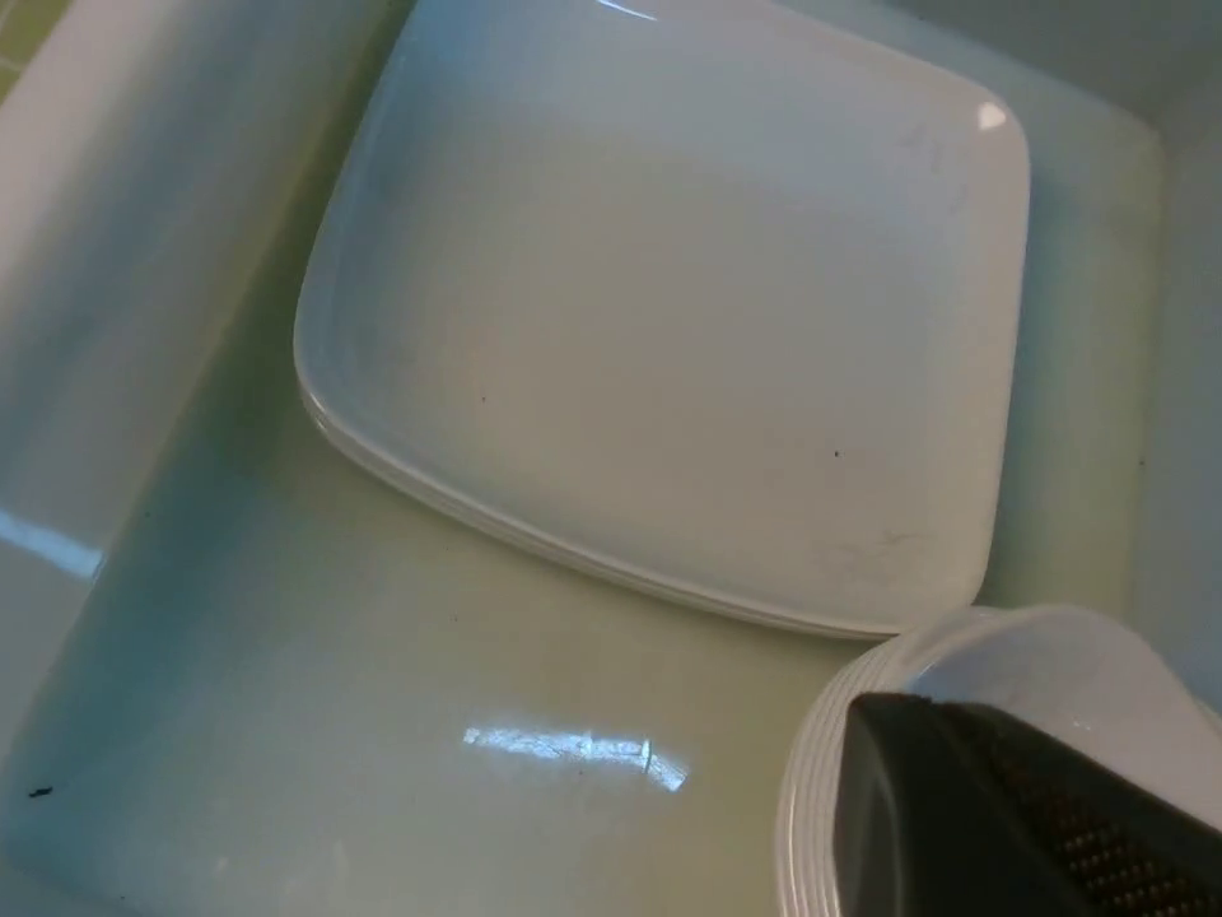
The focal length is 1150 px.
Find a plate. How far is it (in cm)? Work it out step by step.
Location: (660, 313)
Edges: (332, 204), (1011, 374)
Size in pixels = sqrt((1011 - 332)**2 + (374 - 204)**2) = 700 px
Physical size ~ 24.0 cm
Depth = focal length * physical size / size in pixels = 1150 * 24.0 / 700 = 39.4 cm
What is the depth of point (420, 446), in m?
0.345
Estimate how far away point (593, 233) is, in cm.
39.7
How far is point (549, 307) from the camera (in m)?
0.383
